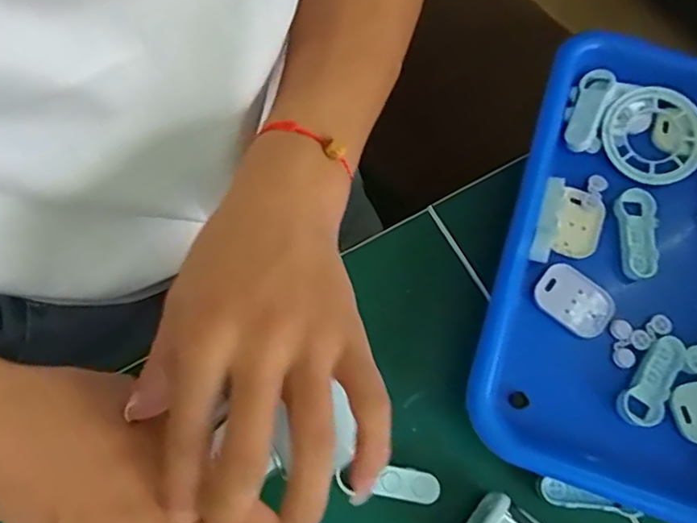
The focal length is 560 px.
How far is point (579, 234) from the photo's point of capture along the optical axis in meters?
0.335

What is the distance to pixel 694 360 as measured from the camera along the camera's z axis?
1.038ft

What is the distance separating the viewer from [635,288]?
0.334 m

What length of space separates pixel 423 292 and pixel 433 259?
20 millimetres

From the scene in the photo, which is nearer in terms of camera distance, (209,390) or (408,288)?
(209,390)

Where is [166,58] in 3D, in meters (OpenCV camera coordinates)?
(-0.082, -0.091, 0.242)

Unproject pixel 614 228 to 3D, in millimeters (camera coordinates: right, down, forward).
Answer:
(149, -19, 341)

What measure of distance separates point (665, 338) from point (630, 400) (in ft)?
0.126

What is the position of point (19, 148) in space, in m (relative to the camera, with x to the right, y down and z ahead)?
(-0.145, -0.050, 0.232)

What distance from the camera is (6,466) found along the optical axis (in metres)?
0.201

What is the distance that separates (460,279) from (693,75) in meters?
0.180

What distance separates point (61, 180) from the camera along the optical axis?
10.03 inches

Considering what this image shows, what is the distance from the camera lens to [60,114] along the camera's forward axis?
23.3 cm

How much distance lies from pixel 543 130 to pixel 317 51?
5.74 inches

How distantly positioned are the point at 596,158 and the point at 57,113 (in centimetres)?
29.7

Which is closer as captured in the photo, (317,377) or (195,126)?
(317,377)

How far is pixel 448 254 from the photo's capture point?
0.335m

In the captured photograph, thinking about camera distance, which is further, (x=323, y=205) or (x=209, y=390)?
(x=323, y=205)

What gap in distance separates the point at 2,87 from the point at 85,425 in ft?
0.457

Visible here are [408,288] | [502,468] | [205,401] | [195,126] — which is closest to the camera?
[205,401]

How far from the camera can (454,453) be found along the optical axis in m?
0.311

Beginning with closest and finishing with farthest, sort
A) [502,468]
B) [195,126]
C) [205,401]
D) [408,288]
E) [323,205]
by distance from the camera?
[205,401] < [323,205] < [195,126] < [502,468] < [408,288]

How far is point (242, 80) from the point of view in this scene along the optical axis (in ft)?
0.877
